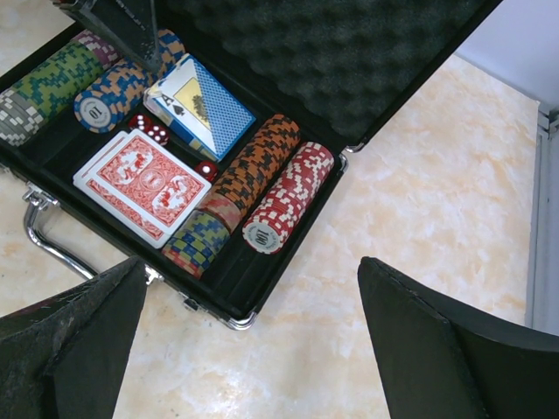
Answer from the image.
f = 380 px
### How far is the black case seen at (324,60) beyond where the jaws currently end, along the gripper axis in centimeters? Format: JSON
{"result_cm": 25.3}

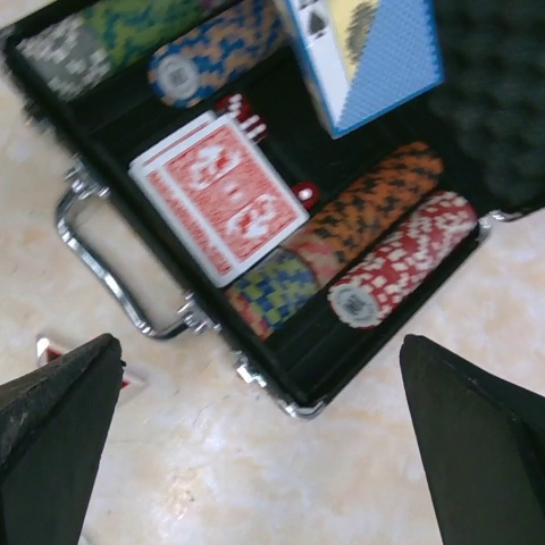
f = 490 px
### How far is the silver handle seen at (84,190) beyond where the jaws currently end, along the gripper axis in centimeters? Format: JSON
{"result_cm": 14.4}

